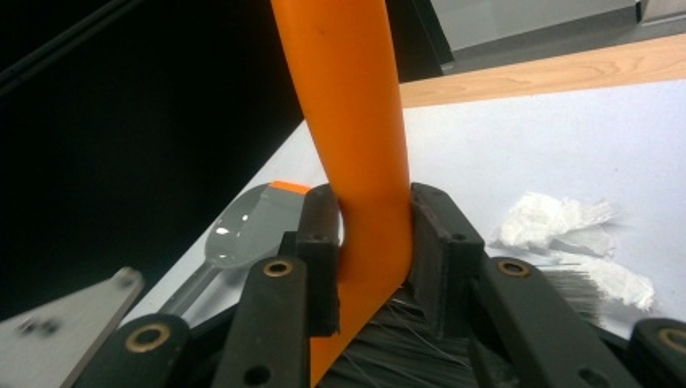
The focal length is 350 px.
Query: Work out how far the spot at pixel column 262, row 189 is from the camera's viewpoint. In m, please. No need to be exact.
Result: 0.53 m.
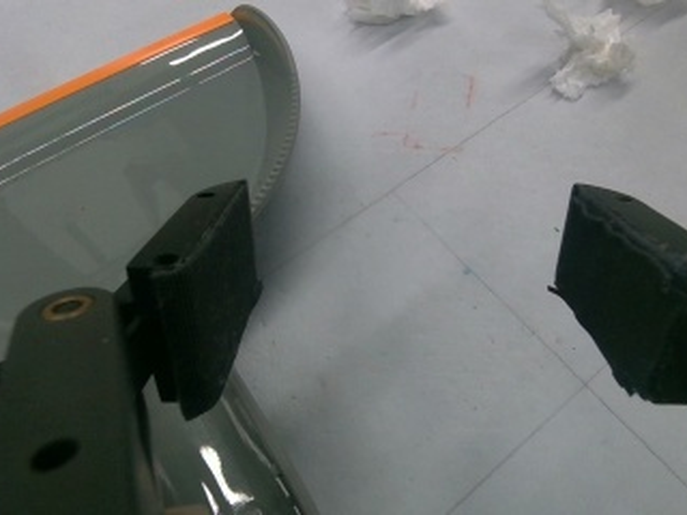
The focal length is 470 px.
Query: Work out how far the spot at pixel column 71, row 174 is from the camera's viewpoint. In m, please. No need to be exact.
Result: 0.20 m.
